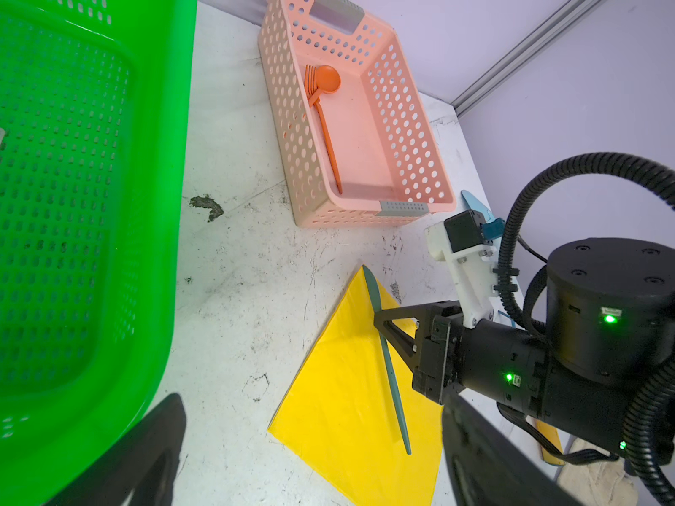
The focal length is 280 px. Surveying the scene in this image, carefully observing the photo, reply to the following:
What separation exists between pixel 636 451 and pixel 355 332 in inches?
8.47

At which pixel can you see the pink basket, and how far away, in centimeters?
(401,110), 43.8 centimeters

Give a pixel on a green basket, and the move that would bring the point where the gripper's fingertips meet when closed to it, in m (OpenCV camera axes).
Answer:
[50, 219], offset (-0.209, -0.073, 0.104)

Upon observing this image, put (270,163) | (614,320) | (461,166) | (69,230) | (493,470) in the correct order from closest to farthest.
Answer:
1. (493,470)
2. (614,320)
3. (69,230)
4. (270,163)
5. (461,166)

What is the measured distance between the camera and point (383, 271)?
1.275 feet

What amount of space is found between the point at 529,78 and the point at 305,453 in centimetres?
75.4

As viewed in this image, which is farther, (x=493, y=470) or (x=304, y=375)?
(x=304, y=375)

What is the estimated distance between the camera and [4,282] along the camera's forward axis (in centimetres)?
17.5

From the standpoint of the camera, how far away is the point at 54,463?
0.111 m

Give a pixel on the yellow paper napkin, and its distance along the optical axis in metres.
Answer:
(344, 421), 0.289 metres

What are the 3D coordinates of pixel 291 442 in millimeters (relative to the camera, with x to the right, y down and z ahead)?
(-42, 158, 254)

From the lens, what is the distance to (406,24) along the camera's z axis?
0.498 metres

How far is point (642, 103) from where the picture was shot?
0.505 m

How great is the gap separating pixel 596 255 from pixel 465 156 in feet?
1.690

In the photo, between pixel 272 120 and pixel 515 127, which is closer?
pixel 272 120

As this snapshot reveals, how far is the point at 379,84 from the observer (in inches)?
18.32

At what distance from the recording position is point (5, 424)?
154mm

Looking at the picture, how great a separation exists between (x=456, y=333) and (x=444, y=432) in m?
0.158

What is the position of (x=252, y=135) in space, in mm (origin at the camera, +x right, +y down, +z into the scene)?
(-102, -131, 333)

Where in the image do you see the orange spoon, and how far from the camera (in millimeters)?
(327, 79), 420 millimeters

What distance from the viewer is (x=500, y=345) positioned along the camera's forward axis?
0.227 meters
